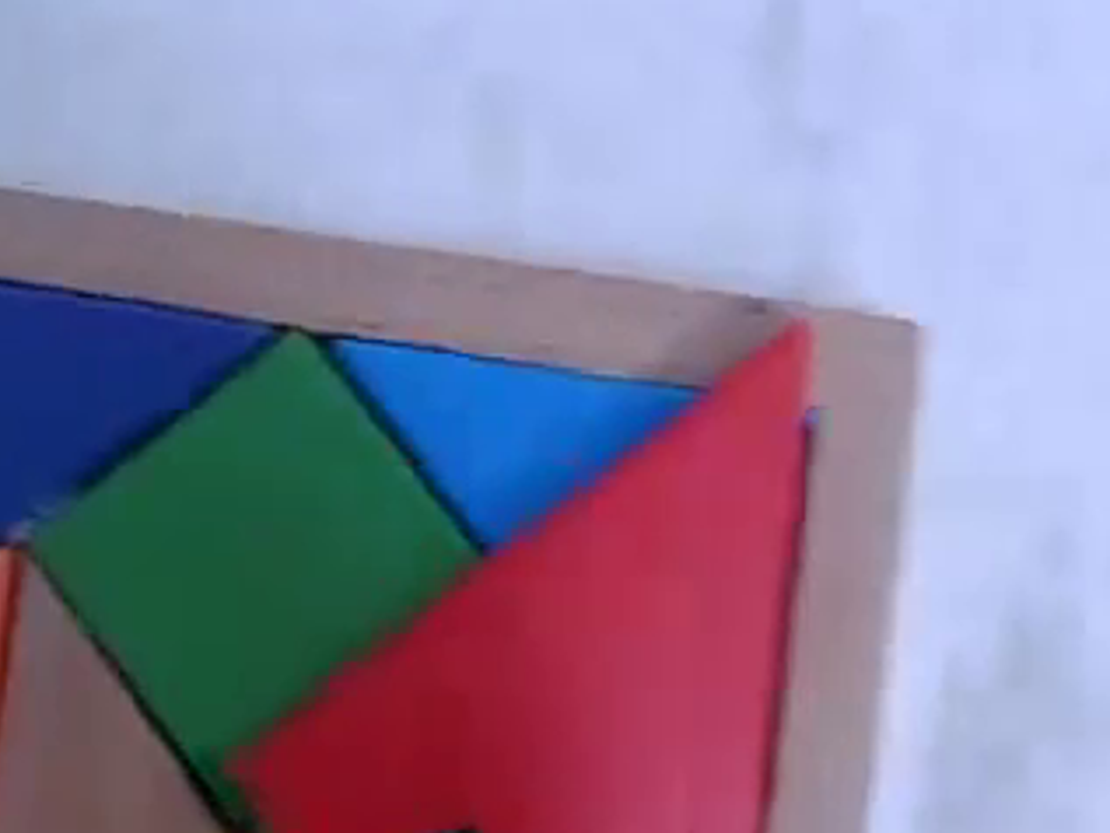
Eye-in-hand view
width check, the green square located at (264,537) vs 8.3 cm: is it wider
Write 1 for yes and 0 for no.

0

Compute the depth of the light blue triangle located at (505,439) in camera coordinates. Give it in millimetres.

It's about 153 mm away.

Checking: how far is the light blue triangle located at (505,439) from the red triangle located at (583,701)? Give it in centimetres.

approx 2.7 cm

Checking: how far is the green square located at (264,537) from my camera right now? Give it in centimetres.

I'd estimate 15.3 cm.

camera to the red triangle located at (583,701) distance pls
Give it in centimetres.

The camera is 15.0 cm from the red triangle located at (583,701).

